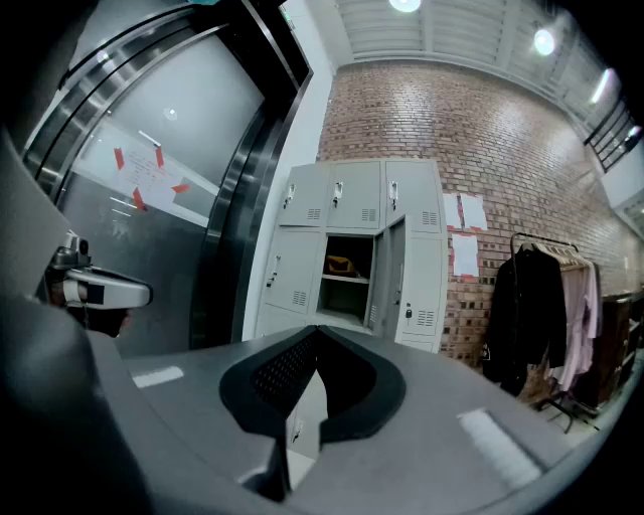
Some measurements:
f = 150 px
Question: How much farther from the viewer is the spot at column 427, row 177 than the open door at column 387, row 282? Roughly is fine.
Answer: Approximately 6 in.

Question: What is the depth value of the spot at column 383, row 125? Roughly is fine.
Answer: Approximately 52 in.

Question: From the camera, how far is the spot at column 359, row 199? Roughly is fine.
Answer: Approximately 30 in.

Question: is the spot at column 394, row 224 closer than 8.9 in to the camera
Answer: Nope.

Question: Taking depth into account, what's the distance between the open door at column 387, row 282 and the spot at column 394, row 224? Roughly is fine.
Answer: Approximately 8 in.

